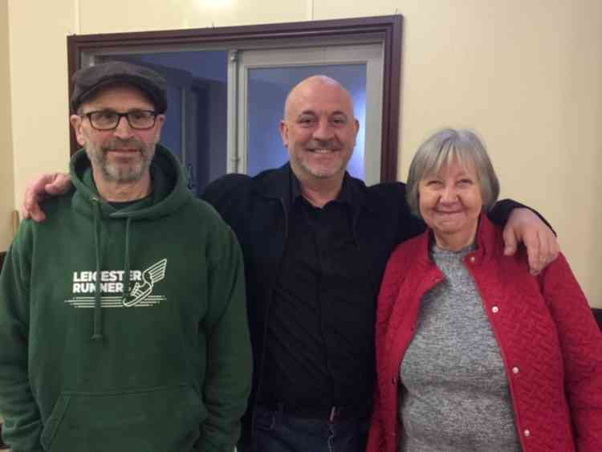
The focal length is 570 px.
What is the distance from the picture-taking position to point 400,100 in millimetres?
2553

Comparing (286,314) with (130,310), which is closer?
(130,310)

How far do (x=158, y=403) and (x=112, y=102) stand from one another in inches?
28.1

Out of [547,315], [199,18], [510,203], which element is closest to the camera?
[547,315]

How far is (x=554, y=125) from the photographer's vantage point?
2355 millimetres

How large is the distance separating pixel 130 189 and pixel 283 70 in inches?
66.9

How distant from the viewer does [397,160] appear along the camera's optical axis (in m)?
2.61

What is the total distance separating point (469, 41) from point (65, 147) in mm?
2195

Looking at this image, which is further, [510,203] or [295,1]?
[295,1]

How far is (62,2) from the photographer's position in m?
3.07

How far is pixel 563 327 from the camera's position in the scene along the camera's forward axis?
4.31 ft

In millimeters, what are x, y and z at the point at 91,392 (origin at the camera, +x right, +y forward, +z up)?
(-475, 1305, -377)

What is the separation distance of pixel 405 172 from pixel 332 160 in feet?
3.44

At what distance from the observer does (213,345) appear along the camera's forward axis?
144 centimetres

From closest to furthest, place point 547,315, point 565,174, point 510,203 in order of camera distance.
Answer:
point 547,315, point 510,203, point 565,174

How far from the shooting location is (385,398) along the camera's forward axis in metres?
1.47

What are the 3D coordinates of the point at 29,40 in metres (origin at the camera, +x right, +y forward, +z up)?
(-1.49, 3.16, 1.02)

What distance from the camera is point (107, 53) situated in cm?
309

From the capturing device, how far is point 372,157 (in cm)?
281

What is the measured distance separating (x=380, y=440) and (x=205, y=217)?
2.49ft

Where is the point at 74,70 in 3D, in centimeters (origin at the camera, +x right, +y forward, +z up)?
(-122, 308, 84)

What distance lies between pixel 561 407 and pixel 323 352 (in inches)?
23.5
